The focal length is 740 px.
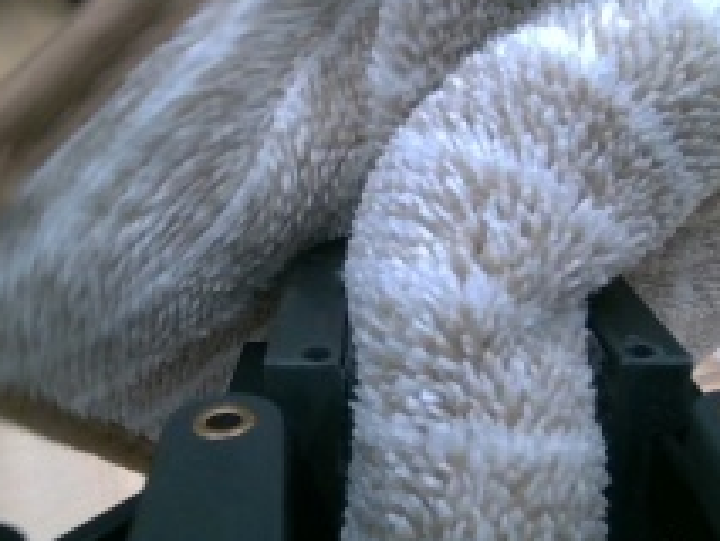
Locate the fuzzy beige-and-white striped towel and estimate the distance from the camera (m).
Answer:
(512, 265), 0.072 m

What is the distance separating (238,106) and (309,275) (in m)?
0.021

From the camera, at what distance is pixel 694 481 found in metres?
0.066

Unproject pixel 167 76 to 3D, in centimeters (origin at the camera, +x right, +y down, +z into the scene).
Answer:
(-2.1, -2.1, 8.0)

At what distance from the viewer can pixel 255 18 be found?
0.261 feet

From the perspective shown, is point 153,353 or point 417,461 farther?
point 153,353

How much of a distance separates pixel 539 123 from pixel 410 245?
0.057ft

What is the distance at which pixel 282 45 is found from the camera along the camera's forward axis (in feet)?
0.266

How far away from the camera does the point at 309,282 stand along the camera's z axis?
87mm

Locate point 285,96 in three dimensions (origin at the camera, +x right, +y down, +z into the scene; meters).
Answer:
(-0.008, -0.020, 0.082)

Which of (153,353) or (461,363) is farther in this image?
(153,353)

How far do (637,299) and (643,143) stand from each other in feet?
0.066

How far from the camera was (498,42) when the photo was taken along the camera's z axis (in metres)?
0.074

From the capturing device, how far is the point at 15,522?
0.180 meters

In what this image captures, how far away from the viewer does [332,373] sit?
7.2 centimetres

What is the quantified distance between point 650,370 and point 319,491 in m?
0.035

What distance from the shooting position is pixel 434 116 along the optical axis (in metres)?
0.075
